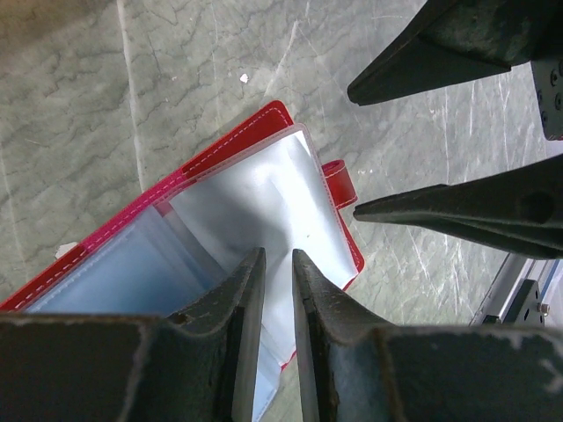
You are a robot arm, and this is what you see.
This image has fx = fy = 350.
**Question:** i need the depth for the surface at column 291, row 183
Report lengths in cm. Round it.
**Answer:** 14 centimeters

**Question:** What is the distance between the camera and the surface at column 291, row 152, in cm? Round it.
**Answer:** 14 centimeters

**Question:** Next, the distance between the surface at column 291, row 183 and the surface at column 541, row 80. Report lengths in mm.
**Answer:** 111 millimeters

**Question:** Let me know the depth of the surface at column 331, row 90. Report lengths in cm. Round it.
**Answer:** 18 centimeters

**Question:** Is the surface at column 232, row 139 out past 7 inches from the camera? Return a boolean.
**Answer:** false

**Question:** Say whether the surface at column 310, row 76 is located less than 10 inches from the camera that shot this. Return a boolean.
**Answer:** true

